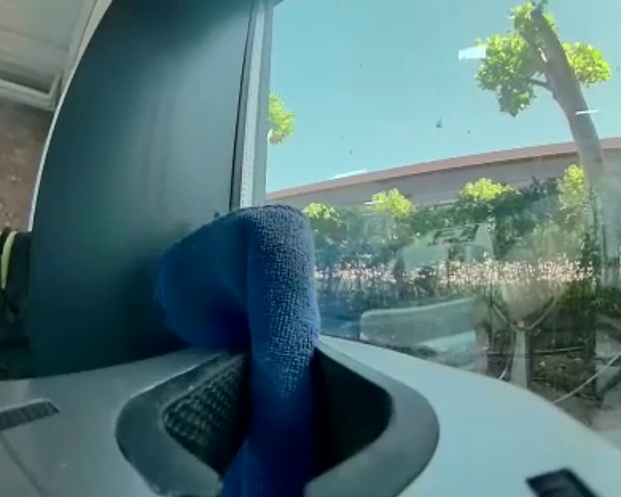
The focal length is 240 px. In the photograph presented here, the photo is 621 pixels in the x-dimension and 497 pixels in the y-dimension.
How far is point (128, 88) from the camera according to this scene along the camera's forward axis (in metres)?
0.096

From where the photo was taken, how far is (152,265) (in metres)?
0.119

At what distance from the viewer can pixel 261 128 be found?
177 millimetres

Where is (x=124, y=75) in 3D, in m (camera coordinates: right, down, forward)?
(-0.106, -0.098, 0.093)

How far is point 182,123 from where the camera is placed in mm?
129

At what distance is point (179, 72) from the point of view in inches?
4.77

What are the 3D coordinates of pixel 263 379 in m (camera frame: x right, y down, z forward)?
(-0.018, 0.053, 0.090)

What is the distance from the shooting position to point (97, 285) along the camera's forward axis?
0.095m

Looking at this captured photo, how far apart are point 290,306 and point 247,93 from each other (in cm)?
17.7

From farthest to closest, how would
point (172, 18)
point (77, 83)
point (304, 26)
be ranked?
point (304, 26), point (172, 18), point (77, 83)

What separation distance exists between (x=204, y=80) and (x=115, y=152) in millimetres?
87

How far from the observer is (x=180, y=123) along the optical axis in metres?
0.128

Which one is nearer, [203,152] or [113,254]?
[113,254]

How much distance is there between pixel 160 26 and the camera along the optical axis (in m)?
0.103

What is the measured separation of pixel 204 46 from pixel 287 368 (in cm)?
21.6

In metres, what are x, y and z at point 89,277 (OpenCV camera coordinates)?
(-0.109, 0.018, 0.092)

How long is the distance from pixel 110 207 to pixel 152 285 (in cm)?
4.9

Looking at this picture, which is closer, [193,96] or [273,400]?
[273,400]

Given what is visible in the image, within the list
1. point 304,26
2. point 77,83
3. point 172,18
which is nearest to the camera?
point 77,83

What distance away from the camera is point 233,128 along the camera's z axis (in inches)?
6.39

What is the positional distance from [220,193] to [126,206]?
64mm

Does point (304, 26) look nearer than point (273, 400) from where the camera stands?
No

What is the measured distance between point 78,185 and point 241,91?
0.466ft
